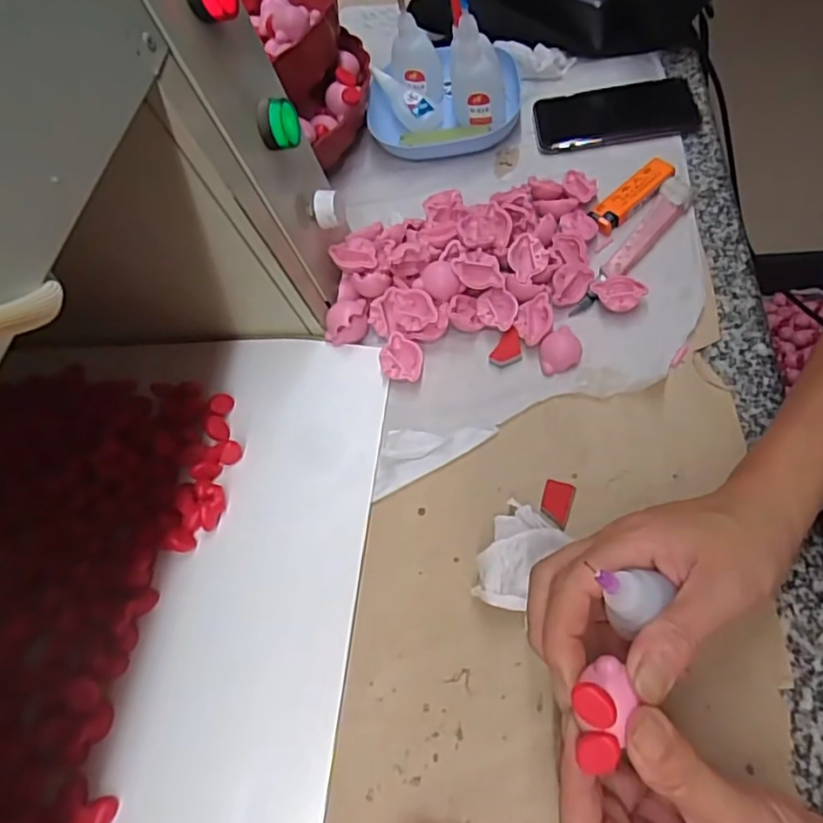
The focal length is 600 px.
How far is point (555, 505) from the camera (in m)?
0.35
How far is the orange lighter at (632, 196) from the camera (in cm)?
47.2
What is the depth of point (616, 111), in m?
0.52
